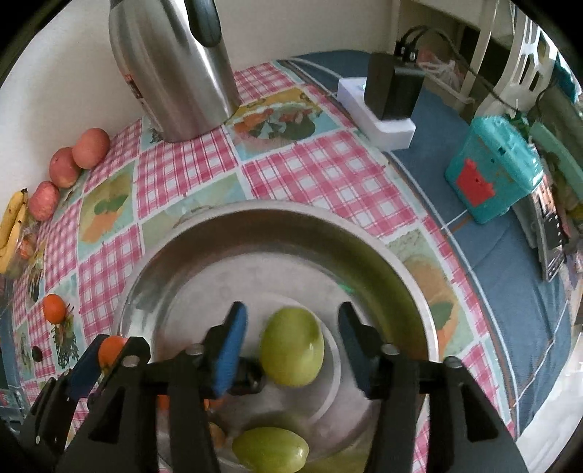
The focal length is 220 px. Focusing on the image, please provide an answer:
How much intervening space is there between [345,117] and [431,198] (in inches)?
5.28

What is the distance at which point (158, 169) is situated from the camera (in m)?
0.22

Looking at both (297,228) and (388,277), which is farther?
(297,228)

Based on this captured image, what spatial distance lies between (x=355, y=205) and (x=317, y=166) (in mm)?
53

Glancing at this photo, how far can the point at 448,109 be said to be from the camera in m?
0.23

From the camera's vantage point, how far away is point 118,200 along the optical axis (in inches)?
8.35

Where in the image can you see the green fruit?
(292, 346)

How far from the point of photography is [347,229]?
0.14 metres

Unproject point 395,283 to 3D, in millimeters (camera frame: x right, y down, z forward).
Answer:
(67, 22, 131)

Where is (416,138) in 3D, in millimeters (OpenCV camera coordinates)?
(149, -133, 210)

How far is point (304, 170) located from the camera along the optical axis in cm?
20.0

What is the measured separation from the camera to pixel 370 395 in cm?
6.2

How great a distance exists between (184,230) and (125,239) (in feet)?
0.35

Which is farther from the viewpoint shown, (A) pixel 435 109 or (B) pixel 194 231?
(A) pixel 435 109

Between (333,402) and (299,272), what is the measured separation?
0.335 ft

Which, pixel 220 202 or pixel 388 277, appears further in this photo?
pixel 220 202

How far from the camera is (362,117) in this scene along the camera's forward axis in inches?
7.92

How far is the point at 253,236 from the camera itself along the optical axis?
0.17m

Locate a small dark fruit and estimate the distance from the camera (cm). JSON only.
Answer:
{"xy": [250, 378], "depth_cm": 12.3}
